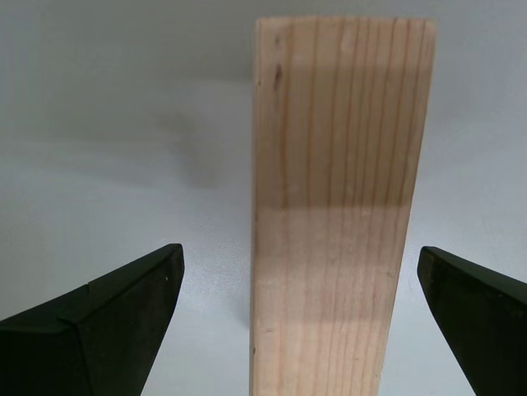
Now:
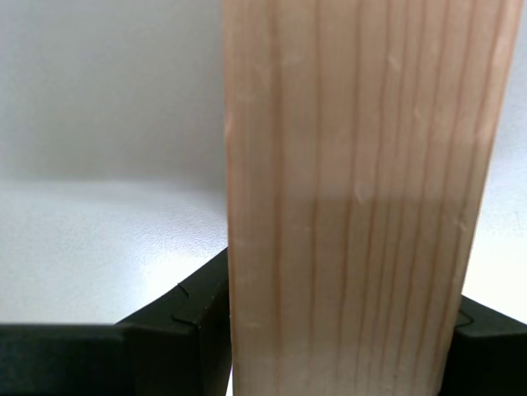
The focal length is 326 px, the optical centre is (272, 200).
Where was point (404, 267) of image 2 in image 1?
moved
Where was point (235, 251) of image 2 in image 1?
moved
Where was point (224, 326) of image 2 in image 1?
on the gripper
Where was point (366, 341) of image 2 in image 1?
moved
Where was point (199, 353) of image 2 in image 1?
on the gripper
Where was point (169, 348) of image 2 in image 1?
on the gripper
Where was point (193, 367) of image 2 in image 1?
on the gripper
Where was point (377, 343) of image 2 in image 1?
moved
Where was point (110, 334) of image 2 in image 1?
on the gripper
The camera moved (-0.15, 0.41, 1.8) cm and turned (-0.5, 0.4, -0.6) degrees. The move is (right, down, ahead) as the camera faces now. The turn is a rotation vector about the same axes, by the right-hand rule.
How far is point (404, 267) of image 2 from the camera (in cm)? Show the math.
Match in image 1: it moved, so can't triangulate
Depth by eye ≈ 5.7 cm
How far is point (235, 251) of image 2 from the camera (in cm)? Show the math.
Match in image 1: it moved, so can't triangulate
Depth by eye ≈ 5.8 cm
